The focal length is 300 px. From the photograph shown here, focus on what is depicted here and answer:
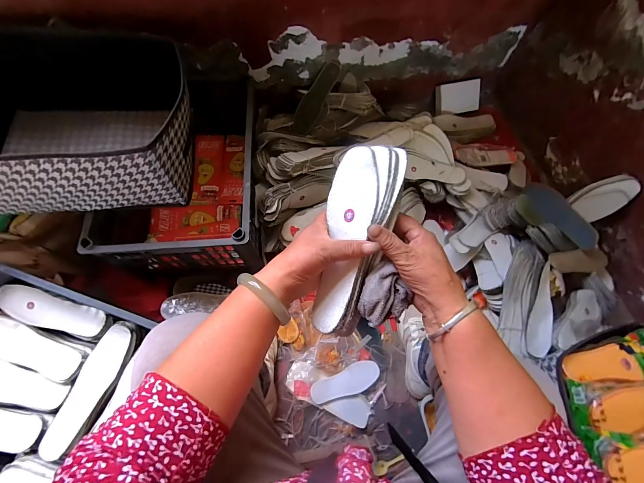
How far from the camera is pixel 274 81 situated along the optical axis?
898 millimetres

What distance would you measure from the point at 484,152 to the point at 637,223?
1.408 feet

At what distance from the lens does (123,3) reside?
0.622 metres

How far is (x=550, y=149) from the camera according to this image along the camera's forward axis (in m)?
0.997

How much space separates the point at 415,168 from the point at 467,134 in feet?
1.251

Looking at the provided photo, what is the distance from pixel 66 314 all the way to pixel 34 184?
267 millimetres

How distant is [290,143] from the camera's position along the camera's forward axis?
810 mm

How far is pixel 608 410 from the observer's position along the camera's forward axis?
18.53 inches

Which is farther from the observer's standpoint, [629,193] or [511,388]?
[629,193]

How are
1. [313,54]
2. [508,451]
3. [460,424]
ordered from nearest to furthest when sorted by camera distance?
1. [508,451]
2. [460,424]
3. [313,54]

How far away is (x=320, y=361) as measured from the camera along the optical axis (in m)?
0.750

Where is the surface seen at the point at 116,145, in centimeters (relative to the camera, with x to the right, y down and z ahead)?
(-47.7, -22.3, 69.0)

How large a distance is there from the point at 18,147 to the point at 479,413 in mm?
987

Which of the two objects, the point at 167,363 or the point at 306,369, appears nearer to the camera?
the point at 167,363

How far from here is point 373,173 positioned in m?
0.332

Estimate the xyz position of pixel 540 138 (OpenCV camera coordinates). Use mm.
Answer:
(752, -355, 1024)

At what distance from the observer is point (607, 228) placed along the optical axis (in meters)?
0.867

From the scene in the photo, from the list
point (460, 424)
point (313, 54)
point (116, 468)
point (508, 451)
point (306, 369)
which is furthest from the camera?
point (313, 54)

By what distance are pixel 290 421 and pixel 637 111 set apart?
1.156 metres

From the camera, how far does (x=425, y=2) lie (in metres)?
0.810

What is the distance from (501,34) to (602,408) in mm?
1070

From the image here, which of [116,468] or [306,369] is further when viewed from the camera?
[306,369]

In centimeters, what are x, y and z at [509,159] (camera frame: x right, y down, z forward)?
(59.5, -26.0, 94.2)
